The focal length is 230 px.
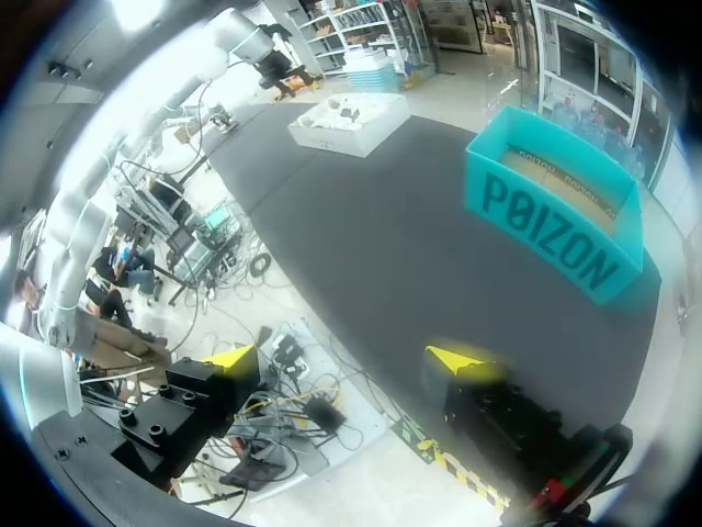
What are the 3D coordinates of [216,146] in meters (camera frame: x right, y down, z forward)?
(-1.020, -0.959, 1.478)

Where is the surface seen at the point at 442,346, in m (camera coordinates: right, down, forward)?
(0.171, 0.139, 0.357)

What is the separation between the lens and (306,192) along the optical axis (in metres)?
0.68

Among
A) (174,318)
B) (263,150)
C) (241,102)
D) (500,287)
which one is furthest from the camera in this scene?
(241,102)

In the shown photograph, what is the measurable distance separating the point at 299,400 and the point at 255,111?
2.15 m

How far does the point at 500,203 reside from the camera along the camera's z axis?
35.8 cm

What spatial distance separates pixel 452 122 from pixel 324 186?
6.583 ft

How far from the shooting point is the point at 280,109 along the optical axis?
4.219 feet

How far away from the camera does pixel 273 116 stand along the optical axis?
1.24m

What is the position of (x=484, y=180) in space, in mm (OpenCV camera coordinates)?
(264, -160, 355)

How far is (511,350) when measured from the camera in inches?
11.91

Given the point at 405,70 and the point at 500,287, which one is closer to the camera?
the point at 500,287

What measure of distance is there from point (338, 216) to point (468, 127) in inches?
80.17

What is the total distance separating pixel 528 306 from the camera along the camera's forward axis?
32.0 cm

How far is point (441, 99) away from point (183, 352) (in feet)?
12.71

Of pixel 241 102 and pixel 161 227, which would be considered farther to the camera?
pixel 241 102

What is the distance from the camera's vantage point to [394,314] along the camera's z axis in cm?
41.8

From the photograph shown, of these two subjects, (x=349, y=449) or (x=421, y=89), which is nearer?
(x=349, y=449)

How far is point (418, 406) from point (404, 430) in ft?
2.64

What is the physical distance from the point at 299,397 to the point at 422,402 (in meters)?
0.87

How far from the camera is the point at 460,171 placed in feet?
1.68

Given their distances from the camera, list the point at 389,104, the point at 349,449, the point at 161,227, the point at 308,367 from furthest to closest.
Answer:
the point at 161,227 > the point at 308,367 > the point at 349,449 > the point at 389,104

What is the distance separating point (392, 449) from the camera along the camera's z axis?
83.8 centimetres
